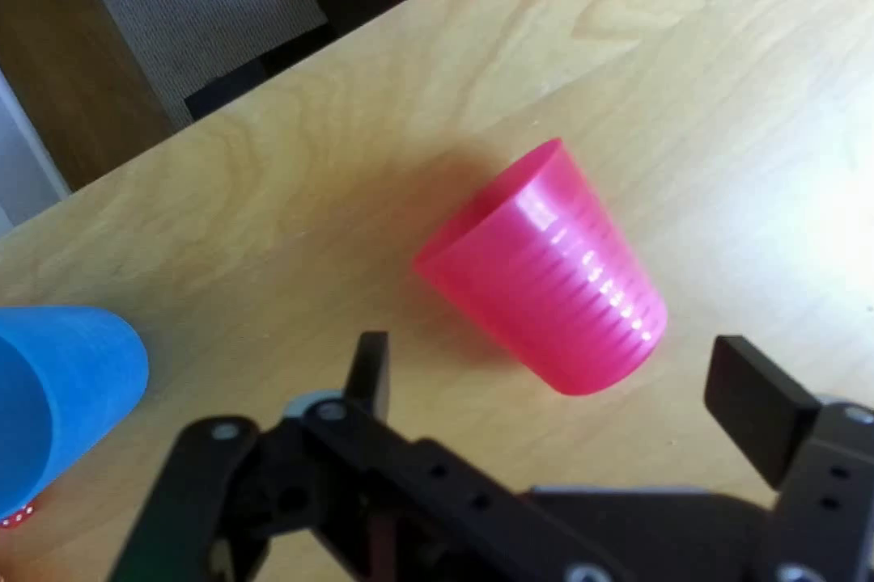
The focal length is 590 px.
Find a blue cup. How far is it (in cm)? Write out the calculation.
Position in the image: (30, 373)
Endpoints: (30, 307), (30, 500)
Apparent span = 500 - 307 = 193 px
True span ≈ 7.1 cm
Depth = focal length × true span / apparent span = 590 × 7.1 / 193 = 21.7 cm
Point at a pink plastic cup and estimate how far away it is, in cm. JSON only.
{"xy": [530, 261], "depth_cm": 19.2}
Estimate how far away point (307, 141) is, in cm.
27.2
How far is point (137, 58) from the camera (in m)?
1.124
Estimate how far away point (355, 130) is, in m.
0.271
